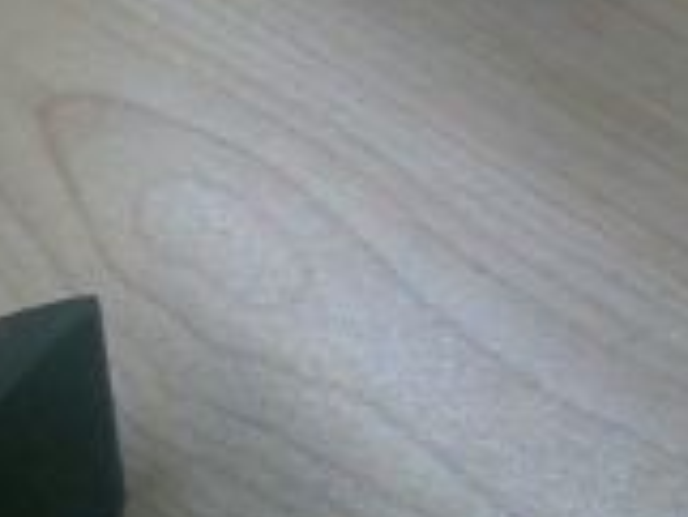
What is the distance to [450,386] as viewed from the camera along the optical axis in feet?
0.367

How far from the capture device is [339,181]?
0.418ft

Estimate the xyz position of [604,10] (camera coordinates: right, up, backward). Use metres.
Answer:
(0.039, 0.037, -0.135)

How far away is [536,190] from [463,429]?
0.034 meters

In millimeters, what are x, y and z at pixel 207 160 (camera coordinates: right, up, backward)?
(-18, 13, -132)

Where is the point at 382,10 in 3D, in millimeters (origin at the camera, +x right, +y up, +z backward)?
(6, 37, -140)

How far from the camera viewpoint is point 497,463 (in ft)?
0.350

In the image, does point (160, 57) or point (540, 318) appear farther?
point (160, 57)

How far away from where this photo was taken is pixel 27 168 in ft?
0.443

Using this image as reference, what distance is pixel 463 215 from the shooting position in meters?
0.122

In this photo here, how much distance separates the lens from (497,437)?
10.8cm

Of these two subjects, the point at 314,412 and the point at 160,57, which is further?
the point at 160,57

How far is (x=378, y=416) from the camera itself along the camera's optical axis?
112mm

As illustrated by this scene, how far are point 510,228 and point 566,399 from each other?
2.4 cm

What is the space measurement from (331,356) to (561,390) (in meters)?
0.028

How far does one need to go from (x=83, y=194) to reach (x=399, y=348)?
4.9 cm

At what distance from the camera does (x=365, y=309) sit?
0.388 feet

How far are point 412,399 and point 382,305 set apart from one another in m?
0.013

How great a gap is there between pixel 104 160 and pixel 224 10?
3.0 cm

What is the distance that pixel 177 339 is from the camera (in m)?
0.120
